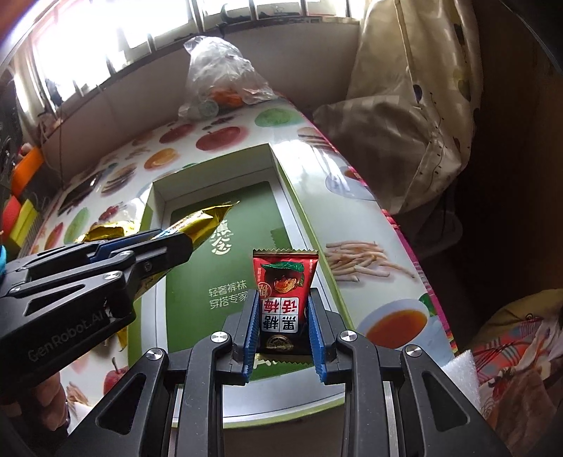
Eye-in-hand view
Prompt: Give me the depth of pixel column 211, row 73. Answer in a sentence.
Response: Pixel column 211, row 73 sits about 32.8 cm away.

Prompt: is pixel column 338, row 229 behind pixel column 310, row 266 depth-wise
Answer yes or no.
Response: Yes

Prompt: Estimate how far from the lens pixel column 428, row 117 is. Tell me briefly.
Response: 34.4 cm.

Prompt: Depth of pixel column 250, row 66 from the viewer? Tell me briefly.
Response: 31.7 cm from the camera.

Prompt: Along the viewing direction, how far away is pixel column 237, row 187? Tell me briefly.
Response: 23.6 cm or so.

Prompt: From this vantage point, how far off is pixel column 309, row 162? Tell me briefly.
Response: About 24.8 cm from the camera.

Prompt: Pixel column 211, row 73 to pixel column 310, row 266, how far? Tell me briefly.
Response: About 43.8 cm, straight-line.

